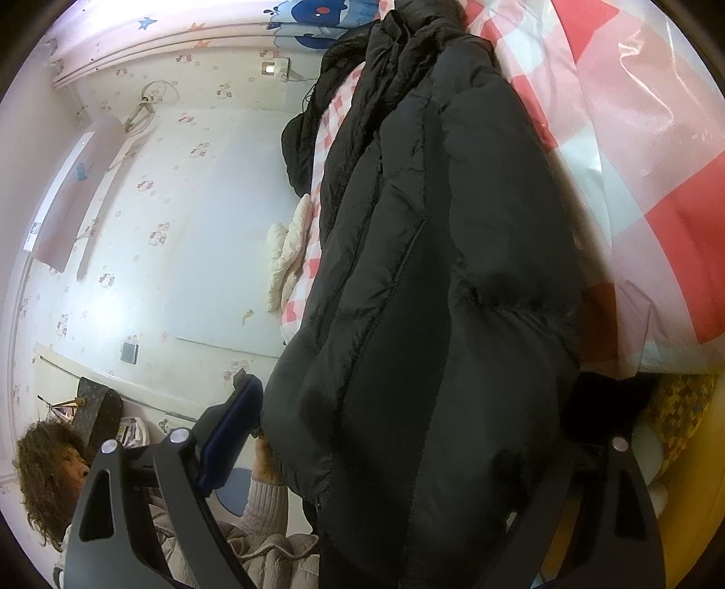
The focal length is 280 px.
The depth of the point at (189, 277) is 98 cm.
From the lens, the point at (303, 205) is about 85 cm away.
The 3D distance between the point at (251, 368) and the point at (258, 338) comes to 12 cm.
